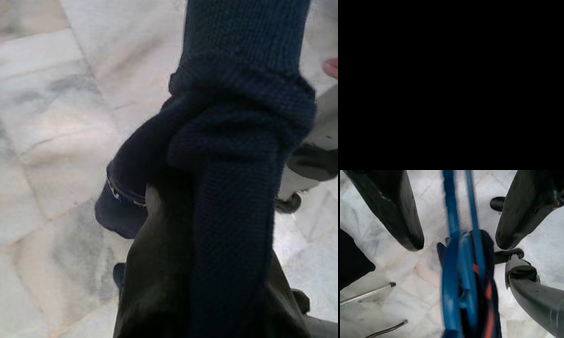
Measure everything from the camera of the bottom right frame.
Depth to the surface at (552, 290), please. I need it in m. Answer in JSON.
=> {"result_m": 0.297}
Report the point-to-point distance between the surface at (358, 303) and the surface at (552, 303). I need it in m. Answer in JSON.
=> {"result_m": 1.157}
Give me the depth of the surface at (552, 303). I need it in m. Answer in JSON.
=> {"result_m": 0.263}
distance camera the surface at (393, 267)
I need it in m. Answer in JSON.
=> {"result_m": 0.884}
How far is the surface at (358, 303) from me, looking through this camera in m? Answer in JSON.
=> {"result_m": 0.990}
depth check: the surface at (450, 207) beyond the surface at (554, 332)? Answer in JSON.
=> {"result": false}
I want to know how far the surface at (542, 289) is from the camera. I need it in m. Answer in JSON.
=> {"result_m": 0.312}
What is the true 3D distance from the surface at (393, 267) to the surface at (552, 290) in m? Answer in JSON.
=> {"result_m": 0.835}
